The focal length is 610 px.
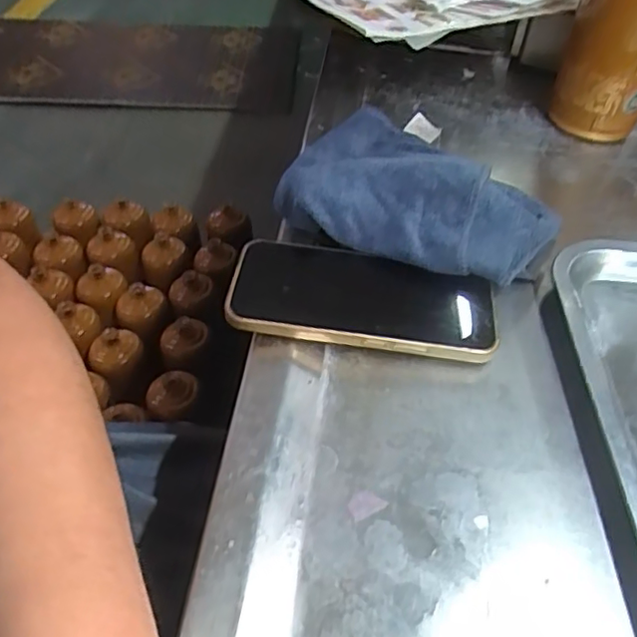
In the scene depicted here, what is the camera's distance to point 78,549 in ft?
0.66

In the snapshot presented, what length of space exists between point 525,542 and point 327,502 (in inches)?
3.76

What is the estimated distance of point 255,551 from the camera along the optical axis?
10.43 inches

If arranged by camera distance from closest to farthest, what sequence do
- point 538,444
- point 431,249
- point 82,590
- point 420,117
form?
point 82,590 → point 538,444 → point 431,249 → point 420,117

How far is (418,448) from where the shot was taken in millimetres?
313

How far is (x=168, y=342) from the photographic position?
944mm

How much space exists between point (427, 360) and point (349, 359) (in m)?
0.05

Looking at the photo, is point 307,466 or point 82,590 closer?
point 82,590

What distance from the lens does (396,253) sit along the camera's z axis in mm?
393

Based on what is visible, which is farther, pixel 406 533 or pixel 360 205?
pixel 360 205

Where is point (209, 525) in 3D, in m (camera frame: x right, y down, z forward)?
(-0.049, 0.095, 0.274)

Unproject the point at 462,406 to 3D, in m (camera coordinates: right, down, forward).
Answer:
(0.079, 0.049, 0.333)

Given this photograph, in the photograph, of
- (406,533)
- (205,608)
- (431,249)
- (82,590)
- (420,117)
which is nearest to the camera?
(82,590)

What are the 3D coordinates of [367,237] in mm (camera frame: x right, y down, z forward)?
(31, -51, 395)

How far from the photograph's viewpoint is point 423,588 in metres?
0.26

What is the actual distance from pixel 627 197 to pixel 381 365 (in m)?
0.28

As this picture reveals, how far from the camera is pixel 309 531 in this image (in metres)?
0.28

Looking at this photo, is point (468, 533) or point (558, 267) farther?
point (558, 267)

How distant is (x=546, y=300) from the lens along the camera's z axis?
407mm

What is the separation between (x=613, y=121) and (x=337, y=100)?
0.797 feet

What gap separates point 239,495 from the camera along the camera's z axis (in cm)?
28.4

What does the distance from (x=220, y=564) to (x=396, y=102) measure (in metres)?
0.47

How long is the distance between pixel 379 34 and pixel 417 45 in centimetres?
5.1
